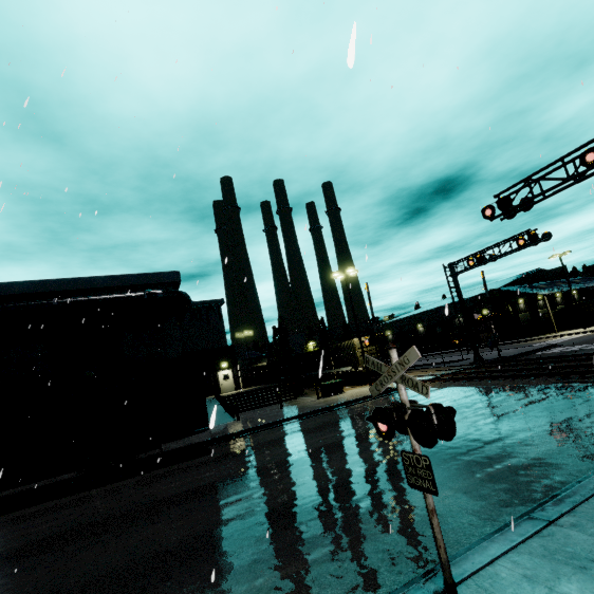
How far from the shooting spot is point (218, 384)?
36167 millimetres

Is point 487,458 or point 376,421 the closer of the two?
point 376,421

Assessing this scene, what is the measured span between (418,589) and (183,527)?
5.90m

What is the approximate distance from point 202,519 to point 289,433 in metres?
8.49

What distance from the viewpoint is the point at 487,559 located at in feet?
13.6

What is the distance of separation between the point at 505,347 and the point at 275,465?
42113 millimetres

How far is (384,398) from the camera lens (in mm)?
20947

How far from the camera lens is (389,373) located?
13.3 feet

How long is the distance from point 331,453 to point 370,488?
12.0ft

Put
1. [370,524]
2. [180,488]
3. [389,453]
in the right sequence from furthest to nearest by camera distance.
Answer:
[180,488], [389,453], [370,524]

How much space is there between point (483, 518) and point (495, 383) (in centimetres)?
1468

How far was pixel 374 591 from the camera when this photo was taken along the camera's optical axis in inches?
173

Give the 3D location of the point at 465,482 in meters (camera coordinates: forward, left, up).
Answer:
(7.10, -3.60, -4.02)

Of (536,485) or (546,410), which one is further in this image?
(546,410)

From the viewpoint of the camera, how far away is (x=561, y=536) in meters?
4.36

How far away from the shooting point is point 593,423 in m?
9.14

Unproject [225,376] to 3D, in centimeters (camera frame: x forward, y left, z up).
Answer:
(3673, 789, -901)

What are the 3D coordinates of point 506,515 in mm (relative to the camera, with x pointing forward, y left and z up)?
(5568, -3527, -3713)

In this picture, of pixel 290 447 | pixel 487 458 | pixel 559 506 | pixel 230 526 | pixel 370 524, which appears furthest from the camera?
pixel 290 447

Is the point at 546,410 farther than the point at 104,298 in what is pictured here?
No

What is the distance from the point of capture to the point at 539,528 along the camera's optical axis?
4.57 m

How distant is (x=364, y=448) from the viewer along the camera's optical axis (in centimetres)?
1111

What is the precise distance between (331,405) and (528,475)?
14.5m
